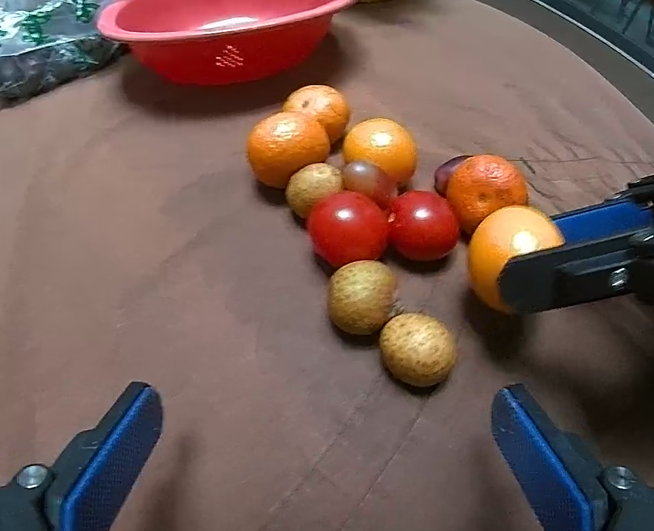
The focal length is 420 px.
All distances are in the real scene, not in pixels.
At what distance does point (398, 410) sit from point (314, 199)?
3.62 inches

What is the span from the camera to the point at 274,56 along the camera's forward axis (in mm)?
246

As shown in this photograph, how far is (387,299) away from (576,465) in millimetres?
90

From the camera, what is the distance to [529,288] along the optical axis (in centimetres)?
11.9

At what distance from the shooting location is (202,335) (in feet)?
0.52

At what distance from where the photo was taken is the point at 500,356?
15.5 cm

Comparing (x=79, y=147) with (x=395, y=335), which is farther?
(x=79, y=147)

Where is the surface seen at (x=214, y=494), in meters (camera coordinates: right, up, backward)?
(-0.038, -0.077, -0.123)

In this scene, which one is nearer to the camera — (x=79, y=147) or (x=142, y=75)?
(x=79, y=147)

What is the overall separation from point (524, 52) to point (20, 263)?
0.43 meters

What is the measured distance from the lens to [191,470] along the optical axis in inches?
5.03

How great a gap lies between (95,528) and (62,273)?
0.14 m

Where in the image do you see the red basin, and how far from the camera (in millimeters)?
[339,1], 232 millimeters

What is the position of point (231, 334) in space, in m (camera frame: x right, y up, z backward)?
(-0.037, -0.027, -0.159)

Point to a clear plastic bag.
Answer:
(40, 11)

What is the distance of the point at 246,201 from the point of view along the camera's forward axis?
0.20 meters

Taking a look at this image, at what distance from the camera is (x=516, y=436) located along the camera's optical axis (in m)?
0.09

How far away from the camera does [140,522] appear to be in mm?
114
